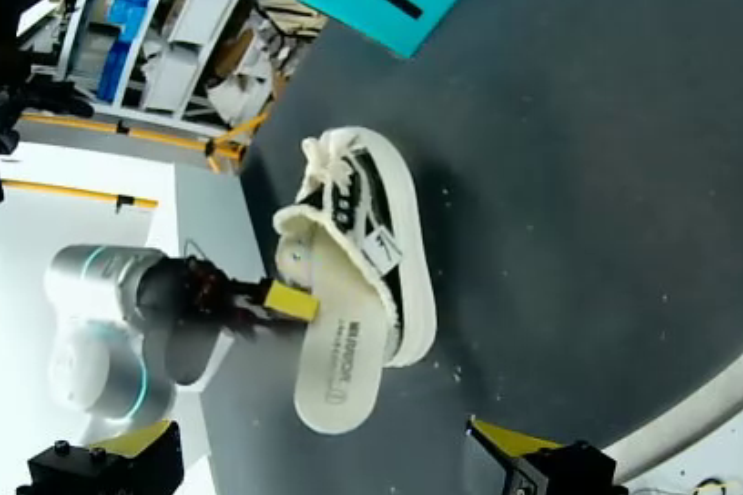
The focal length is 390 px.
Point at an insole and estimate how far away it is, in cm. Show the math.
Location: (341, 363)
Endpoints: (307, 331), (387, 329)
Size in pixels = √((387 − 307)² + (331 − 329)²) = 80 px
True size ≈ 6.2 cm
Depth = focal length × true size ÷ size in pixels = 390 × 6.2 ÷ 80 = 30.2 cm
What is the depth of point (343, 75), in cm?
47.7
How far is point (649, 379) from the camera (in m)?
0.18
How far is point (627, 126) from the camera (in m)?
0.19
